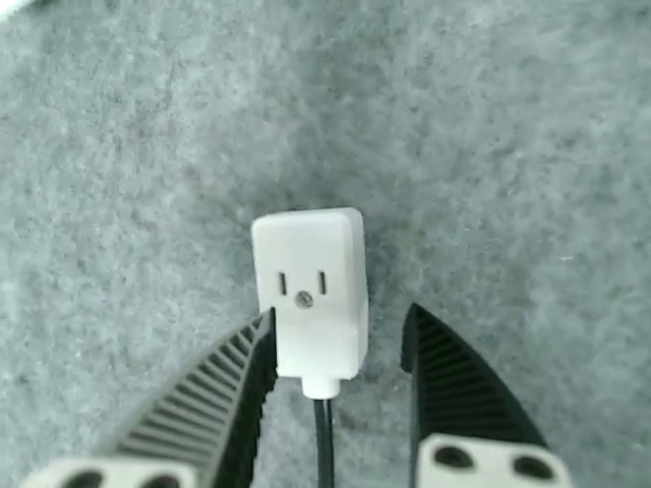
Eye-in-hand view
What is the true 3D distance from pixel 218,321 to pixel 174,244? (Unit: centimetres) 3.3 centimetres
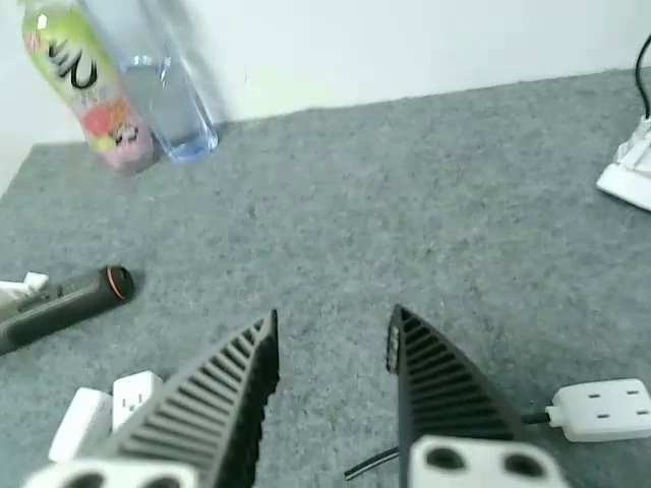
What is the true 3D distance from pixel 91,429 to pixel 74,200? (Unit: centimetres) 29.3 centimetres
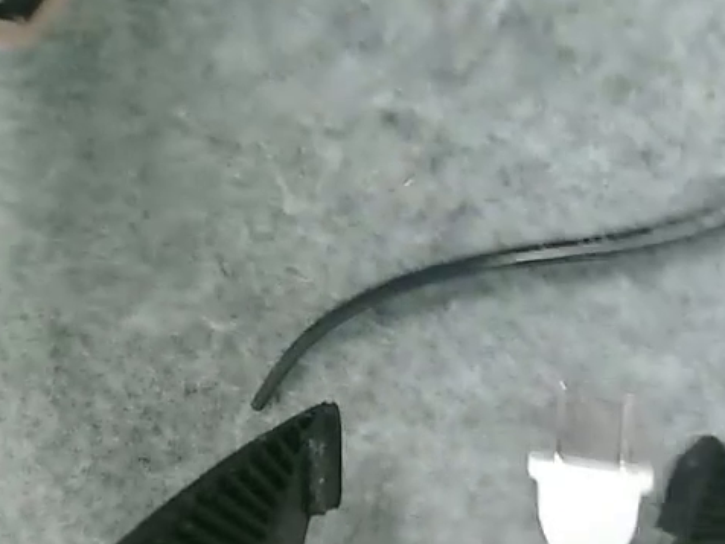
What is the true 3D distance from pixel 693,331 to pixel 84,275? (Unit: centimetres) 14.6 centimetres
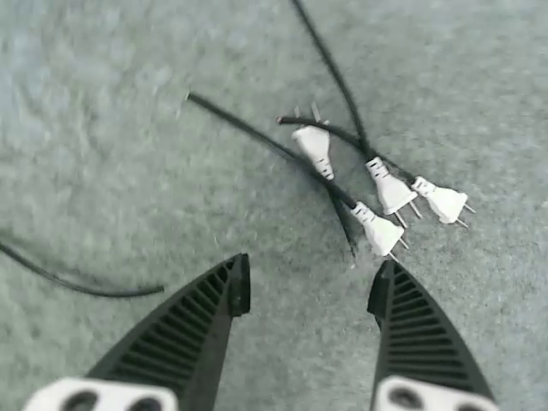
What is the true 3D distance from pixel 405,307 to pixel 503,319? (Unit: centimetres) 24.6 centimetres
